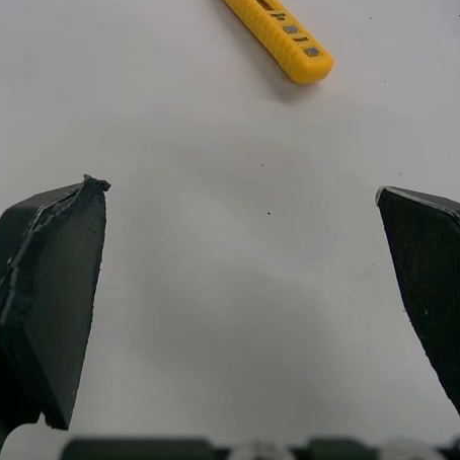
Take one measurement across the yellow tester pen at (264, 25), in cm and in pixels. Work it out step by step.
Actual size ~ 1.8 cm
Edge pixels: (254, 36), (284, 7)
Apparent size = sqrt((284 - 254)**2 + (36 - 7)**2) = 42 px
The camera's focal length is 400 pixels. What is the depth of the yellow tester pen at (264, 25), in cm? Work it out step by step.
Distance = focal length * actual size / apparent size = 400 * 1.8 / 42 = 17.1 cm
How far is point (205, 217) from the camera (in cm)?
14.0
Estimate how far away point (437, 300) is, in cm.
7.4
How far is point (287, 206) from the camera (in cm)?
14.0
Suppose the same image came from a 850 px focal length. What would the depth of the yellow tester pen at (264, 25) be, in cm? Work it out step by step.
Distance = focal length * actual size / apparent size = 850 * 1.8 / 42 = 36.4 cm
